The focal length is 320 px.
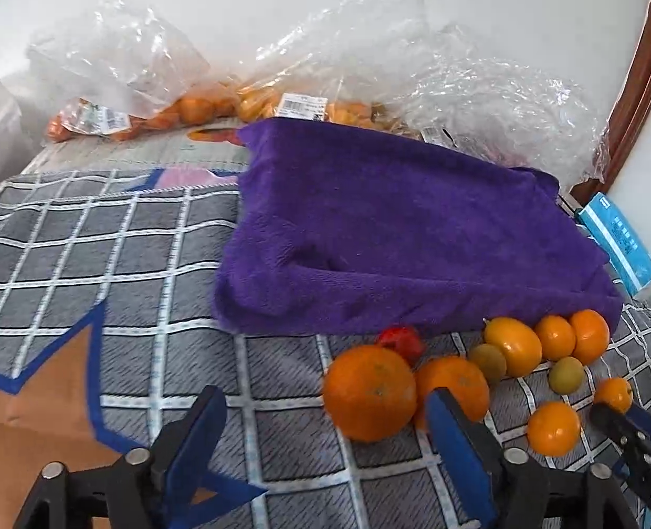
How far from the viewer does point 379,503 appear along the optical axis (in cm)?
10.5

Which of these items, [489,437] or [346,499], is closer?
[489,437]

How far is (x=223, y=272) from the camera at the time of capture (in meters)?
0.148

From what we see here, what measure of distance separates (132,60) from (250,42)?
0.213 meters

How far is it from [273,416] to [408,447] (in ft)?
0.210

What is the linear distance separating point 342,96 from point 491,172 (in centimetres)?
19.5

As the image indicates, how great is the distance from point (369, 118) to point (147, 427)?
1.223ft

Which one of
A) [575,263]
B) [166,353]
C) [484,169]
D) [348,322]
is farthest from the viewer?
[484,169]

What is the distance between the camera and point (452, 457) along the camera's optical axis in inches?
3.05

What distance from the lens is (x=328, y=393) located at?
12.3 cm

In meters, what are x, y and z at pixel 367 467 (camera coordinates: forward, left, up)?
(0.117, -0.018, -0.085)

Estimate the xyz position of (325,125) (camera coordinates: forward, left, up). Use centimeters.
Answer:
(28.8, 0.0, 13.3)

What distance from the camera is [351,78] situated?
34.3cm

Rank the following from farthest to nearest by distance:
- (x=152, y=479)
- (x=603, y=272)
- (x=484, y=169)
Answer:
(x=484, y=169)
(x=603, y=272)
(x=152, y=479)

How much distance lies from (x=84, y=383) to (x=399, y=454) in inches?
5.95

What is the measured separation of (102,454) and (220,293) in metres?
0.094

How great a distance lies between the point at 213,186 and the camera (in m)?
0.237

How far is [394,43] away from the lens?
33.3cm

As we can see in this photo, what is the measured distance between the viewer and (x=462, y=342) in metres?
0.180

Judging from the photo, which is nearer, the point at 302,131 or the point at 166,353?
the point at 166,353

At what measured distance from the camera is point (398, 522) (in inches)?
3.90

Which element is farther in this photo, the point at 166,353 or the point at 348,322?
the point at 348,322

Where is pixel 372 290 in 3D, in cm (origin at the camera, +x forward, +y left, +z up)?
(15.0, -2.2, -1.2)
